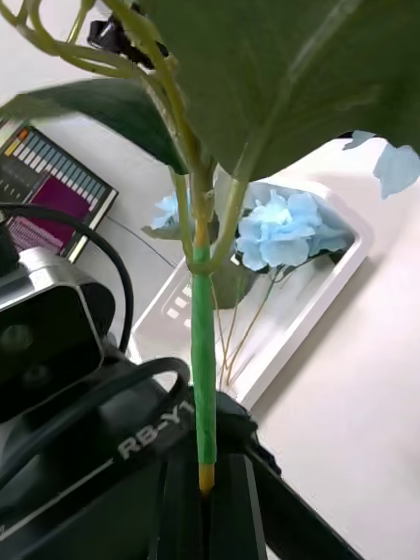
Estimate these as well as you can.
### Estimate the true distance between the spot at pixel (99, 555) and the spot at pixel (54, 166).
209.1 cm.

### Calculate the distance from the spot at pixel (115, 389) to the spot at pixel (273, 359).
39.5 cm.

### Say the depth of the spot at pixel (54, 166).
195.2 cm.

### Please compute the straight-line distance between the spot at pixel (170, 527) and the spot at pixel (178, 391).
7.2 cm.

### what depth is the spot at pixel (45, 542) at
11.1 cm.

